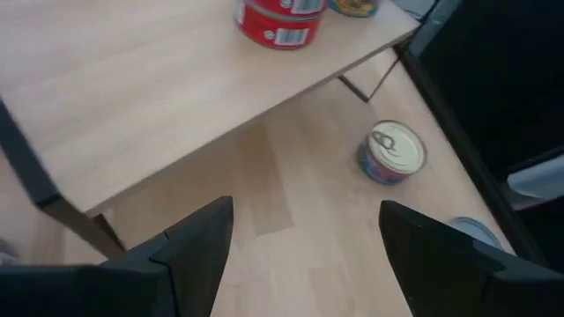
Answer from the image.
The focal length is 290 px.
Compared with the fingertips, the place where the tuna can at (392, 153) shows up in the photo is higher.
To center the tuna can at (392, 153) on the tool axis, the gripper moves 13.0cm to the right and 6.7cm down.
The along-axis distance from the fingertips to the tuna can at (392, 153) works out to 25.5cm.
